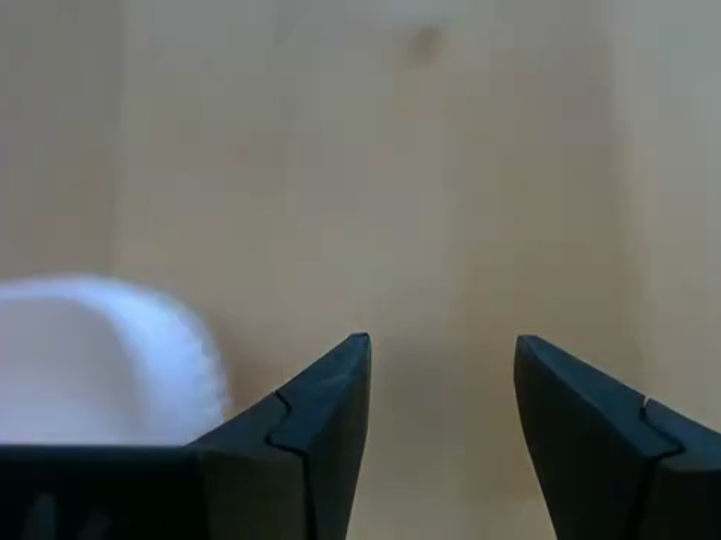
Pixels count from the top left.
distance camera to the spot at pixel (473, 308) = 117mm
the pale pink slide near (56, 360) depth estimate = 131mm
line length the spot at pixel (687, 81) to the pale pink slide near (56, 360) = 177mm
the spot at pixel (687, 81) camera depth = 118mm
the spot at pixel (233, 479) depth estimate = 39mm
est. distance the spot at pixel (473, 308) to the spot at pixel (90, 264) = 100mm
